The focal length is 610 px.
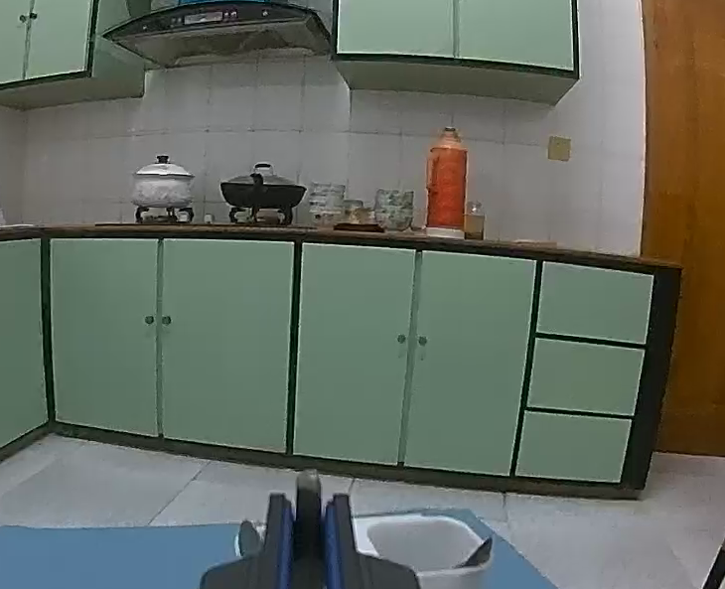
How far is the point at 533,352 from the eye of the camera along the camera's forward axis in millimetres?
1830

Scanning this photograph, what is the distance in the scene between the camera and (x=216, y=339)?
6.448 ft

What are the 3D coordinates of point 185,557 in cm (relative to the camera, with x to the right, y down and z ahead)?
(-16.3, 24.3, 51.4)

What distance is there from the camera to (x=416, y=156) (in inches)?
92.86

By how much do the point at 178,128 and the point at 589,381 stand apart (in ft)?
6.208

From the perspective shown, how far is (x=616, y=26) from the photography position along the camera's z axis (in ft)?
7.215

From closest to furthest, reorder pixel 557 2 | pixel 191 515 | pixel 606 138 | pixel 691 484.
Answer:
1. pixel 191 515
2. pixel 557 2
3. pixel 691 484
4. pixel 606 138

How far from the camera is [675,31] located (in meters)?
2.166

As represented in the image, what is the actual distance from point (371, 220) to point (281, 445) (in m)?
0.805

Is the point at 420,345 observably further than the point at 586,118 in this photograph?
No

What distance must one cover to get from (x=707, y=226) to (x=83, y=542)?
8.178 feet

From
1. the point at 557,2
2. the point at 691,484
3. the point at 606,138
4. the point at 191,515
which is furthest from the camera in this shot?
the point at 606,138

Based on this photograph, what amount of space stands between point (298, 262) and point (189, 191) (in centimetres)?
61.1

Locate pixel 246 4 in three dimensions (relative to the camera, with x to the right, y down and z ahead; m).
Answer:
(-0.370, -1.001, 1.901)

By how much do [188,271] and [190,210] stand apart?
0.393 meters

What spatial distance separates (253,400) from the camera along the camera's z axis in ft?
6.469

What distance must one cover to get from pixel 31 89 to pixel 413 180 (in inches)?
63.46

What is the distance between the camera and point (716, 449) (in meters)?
2.338

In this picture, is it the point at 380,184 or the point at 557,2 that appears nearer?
the point at 557,2

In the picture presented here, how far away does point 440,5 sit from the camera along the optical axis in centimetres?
184.4

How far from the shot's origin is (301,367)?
1936 millimetres

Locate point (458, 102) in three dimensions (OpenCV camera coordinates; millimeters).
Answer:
(384, -759, 2318)
